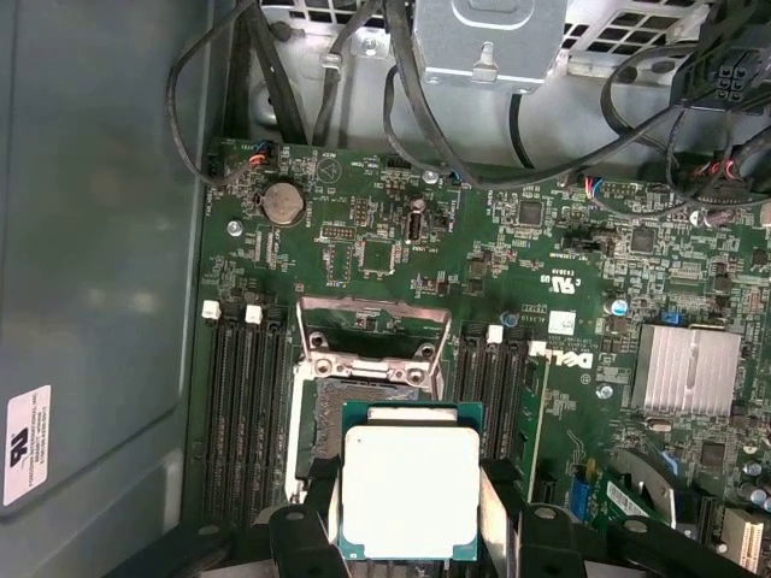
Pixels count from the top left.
Question: Give me the width of the finned heat sink, please.
A. 9.0 centimetres
B. 1.3 centimetres
C. 4.7 centimetres
D. 2.5 centimetres
Answer: C

Question: Tell me the distance between the coin battery located at (283, 204) and the finned heat sink located at (686, 366).
A. 13.9 centimetres
B. 8.9 centimetres
C. 21.6 centimetres
Answer: C

